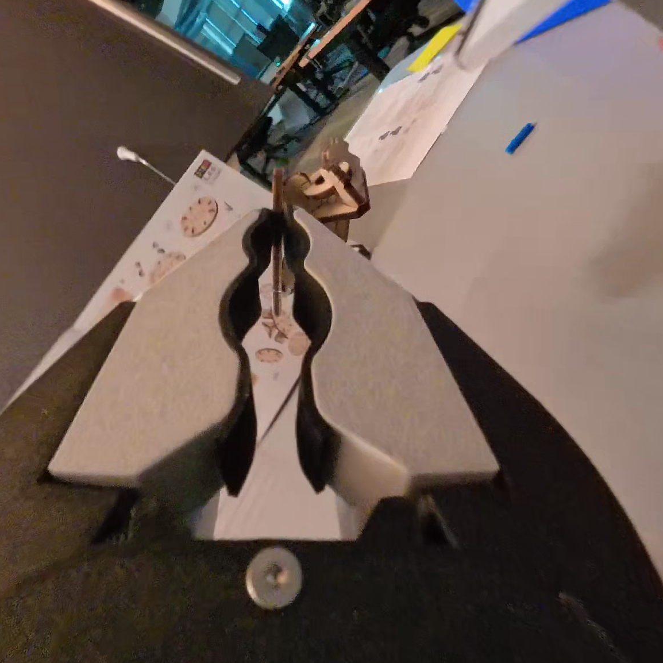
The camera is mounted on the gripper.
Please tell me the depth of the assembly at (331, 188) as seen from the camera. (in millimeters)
Roughly 143 mm.

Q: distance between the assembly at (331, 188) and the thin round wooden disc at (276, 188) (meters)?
Looks like 0.018 m.

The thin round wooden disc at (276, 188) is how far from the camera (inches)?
I'd estimate 5.6 in.

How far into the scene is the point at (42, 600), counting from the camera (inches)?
I'd estimate 2.0 in.

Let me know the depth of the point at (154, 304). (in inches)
Close to 3.6 in.

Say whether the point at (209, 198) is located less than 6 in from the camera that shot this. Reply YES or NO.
NO

